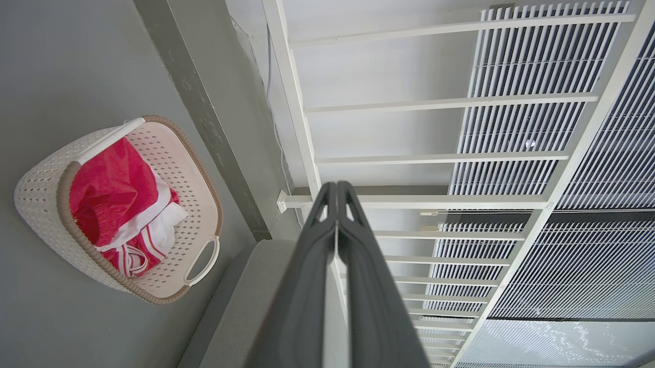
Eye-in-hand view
Prompt: How far into the scene is the surface at (97,161), counting from the camera?
Response: 33.8 cm

Prompt: For this image, determine the depth of the surface at (415,154).
Response: 106.4 cm

Prompt: Depth reading at the surface at (571,339)?
Response: 144.9 cm

